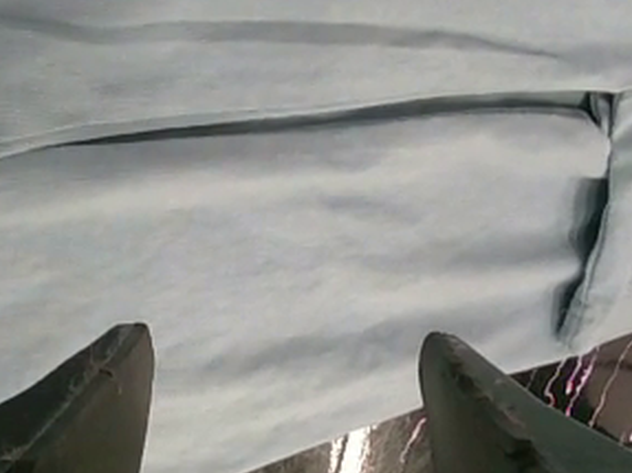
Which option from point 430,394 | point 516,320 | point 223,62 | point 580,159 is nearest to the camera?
point 430,394

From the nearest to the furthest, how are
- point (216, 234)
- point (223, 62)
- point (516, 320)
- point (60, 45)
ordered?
point (60, 45)
point (223, 62)
point (216, 234)
point (516, 320)

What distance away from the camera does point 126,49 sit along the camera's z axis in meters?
0.20

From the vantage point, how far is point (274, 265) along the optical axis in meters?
0.25

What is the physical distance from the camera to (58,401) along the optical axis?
104mm

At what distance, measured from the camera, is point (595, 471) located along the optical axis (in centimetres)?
8.5

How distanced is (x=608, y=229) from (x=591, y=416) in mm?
150

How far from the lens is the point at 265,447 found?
0.955 feet

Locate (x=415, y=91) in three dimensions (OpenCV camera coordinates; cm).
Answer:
(2.9, -4.2, 25.0)

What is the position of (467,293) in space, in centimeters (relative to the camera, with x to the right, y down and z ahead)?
(5.5, 2.1, 31.3)

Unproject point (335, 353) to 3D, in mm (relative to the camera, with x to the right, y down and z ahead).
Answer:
(6, 39, 287)

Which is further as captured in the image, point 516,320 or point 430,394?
point 516,320

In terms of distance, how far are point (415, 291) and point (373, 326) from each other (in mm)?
19

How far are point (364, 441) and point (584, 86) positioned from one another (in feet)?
0.51

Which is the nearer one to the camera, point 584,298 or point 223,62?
point 223,62

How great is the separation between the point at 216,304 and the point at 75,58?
8.5 centimetres

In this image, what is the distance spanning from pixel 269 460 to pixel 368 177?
10.9 cm

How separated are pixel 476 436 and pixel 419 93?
15.7 centimetres

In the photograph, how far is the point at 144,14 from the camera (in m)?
0.20

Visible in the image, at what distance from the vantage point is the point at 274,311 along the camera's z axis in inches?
10.29

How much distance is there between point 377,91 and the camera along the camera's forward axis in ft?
0.79

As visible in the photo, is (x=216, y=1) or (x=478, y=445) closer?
(x=478, y=445)

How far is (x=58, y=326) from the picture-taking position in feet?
0.72
